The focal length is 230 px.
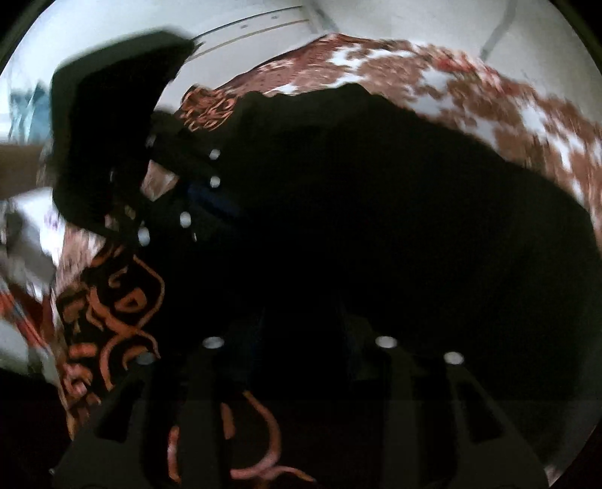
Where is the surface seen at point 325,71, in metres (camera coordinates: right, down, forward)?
(0.070, -0.488, 0.514)

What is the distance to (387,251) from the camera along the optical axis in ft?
0.576

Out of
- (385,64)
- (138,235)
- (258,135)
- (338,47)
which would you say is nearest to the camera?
(138,235)

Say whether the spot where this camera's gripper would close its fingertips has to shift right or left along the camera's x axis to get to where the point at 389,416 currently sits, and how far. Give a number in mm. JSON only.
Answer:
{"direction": "right", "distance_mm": 26}

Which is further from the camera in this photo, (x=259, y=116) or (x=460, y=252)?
(x=259, y=116)

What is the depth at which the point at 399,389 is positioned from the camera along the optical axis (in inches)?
2.42

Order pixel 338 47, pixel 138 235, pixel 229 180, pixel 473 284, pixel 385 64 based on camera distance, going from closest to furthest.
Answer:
pixel 138 235, pixel 473 284, pixel 229 180, pixel 385 64, pixel 338 47

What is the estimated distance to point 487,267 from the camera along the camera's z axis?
138 millimetres

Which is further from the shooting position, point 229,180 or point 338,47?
point 338,47

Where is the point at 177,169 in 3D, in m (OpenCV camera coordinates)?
(-0.087, -0.053, 0.141)

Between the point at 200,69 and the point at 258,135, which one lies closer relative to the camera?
the point at 258,135

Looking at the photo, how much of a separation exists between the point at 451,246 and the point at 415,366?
0.119m

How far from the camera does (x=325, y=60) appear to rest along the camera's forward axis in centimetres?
56.6

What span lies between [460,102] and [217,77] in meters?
0.802

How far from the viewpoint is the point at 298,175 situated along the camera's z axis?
0.248 metres

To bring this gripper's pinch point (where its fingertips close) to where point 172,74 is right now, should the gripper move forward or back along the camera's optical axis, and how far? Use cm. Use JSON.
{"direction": "back", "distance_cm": 2.3}

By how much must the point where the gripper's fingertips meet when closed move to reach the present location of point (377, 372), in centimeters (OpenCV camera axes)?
(2.7, 1.0, -5.7)

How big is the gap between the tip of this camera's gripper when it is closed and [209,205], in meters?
0.087

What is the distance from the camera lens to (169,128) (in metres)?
0.141

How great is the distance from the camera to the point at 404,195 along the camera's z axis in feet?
0.619

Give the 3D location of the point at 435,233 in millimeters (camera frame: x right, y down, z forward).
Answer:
(109, -9, 164)

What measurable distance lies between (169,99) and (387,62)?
2.436ft

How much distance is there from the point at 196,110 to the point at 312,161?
0.517 metres

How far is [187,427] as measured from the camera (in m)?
0.044

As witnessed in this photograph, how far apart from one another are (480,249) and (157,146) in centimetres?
25.8

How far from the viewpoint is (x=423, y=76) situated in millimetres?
389

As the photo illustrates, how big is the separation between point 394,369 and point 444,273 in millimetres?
110
